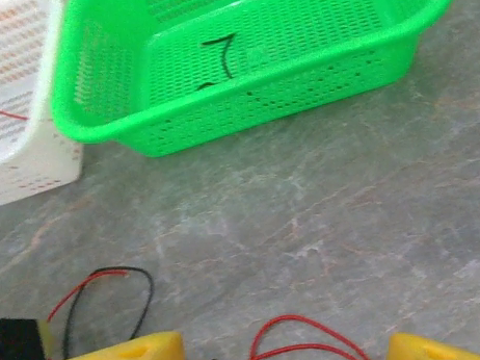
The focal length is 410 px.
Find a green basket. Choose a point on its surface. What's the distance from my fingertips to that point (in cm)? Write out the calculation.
Where the fingertips would meet: pixel (286, 352), depth ≈ 9.3 cm
Green basket: pixel (189, 49), depth ≈ 50.0 cm
Forward = object depth − fingertip depth = 50.0 − 9.3 = 40.7 cm
Right of the fingertips ≈ -11.8 cm
Down from the fingertips ≈ -22.0 cm
Straight-line distance = √(forward² + right² + down²) = √(40.7² + (-11.8)² + (-22.0)²) = 47.7 cm
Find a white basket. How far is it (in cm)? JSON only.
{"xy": [4, 160], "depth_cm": 35.3}
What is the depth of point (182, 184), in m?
0.420
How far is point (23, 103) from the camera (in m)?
0.548
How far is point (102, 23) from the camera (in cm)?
47.3
